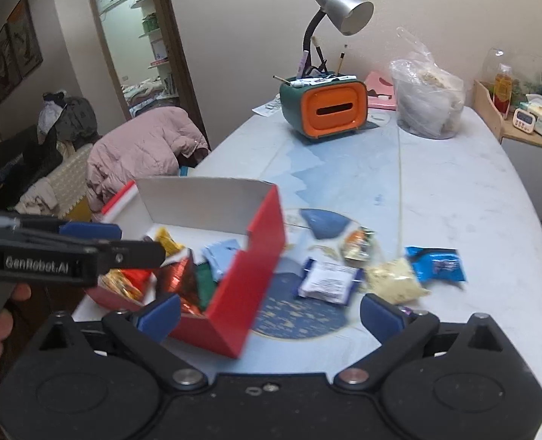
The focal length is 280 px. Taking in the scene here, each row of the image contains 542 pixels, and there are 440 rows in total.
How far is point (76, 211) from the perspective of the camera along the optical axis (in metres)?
1.546

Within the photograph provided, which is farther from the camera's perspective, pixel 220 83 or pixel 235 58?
pixel 220 83

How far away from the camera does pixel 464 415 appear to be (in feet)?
0.116

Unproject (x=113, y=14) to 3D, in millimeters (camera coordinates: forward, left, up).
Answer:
(2513, 2048, 2708)

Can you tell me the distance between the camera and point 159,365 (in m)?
0.057

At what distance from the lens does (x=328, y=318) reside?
32.8 cm

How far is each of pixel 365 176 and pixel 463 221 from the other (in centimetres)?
21.5

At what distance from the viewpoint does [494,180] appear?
467 millimetres

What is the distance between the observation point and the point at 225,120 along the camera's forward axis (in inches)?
52.22

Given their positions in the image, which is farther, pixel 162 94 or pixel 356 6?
pixel 162 94

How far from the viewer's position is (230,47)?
1053 mm

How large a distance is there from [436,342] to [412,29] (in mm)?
1083

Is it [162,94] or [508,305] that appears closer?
[508,305]

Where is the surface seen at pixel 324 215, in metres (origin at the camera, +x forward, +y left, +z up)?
(0.472, -0.091, 0.007)

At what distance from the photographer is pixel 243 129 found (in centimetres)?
81.0

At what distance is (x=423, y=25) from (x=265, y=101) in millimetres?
750

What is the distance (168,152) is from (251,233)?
856 millimetres
